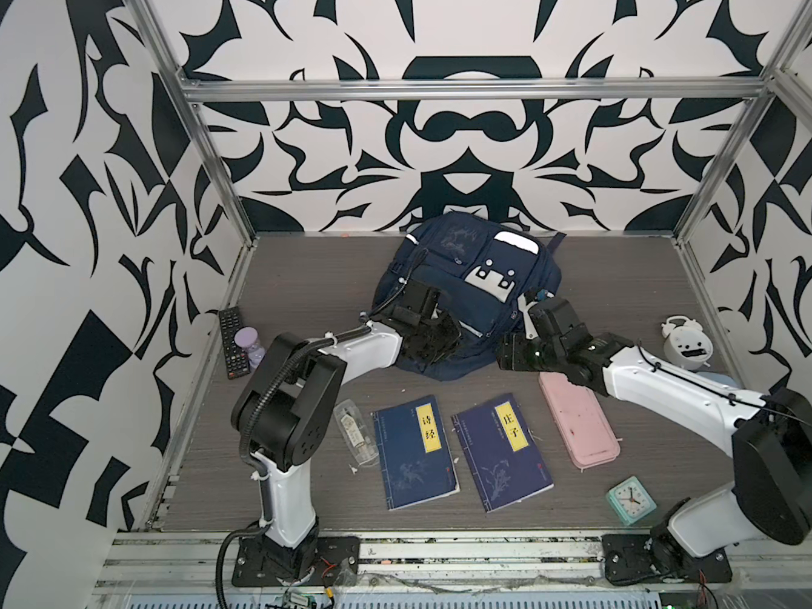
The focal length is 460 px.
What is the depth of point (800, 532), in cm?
43.9
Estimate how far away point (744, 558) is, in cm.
77.4
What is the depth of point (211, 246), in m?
1.098
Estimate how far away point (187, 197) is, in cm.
101.1
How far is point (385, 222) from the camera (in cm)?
126.5
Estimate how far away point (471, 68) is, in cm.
95.5
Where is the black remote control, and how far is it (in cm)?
(230, 318), 104.0 cm
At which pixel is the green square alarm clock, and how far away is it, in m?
(630, 498), 0.804 m
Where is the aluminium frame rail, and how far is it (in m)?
(145, 561), 0.768 m
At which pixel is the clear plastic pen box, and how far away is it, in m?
(362, 445), 0.866 m
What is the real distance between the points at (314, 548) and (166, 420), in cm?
46.3
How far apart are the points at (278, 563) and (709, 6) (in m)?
1.200
